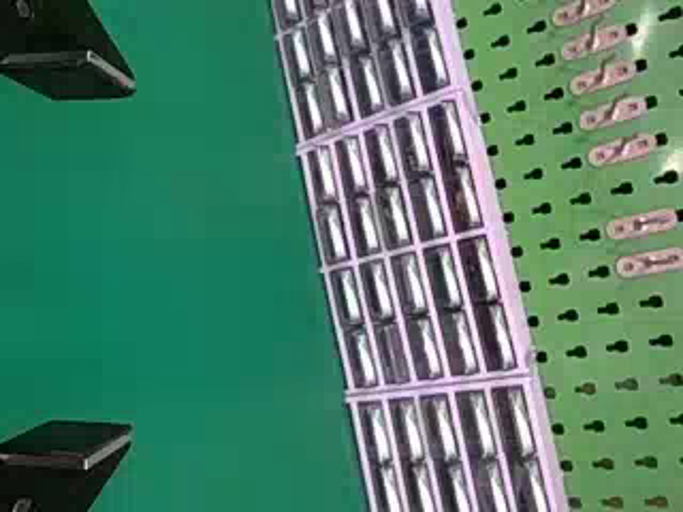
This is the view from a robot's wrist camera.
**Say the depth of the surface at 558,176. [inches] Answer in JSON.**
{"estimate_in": 24.4}

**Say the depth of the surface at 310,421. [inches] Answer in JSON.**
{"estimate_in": 20.0}

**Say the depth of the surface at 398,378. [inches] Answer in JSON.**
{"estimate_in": 21.9}

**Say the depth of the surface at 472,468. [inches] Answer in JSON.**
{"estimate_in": 20.1}

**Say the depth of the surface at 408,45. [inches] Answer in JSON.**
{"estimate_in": 21.5}

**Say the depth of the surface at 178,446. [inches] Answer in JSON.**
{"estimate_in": 14.2}

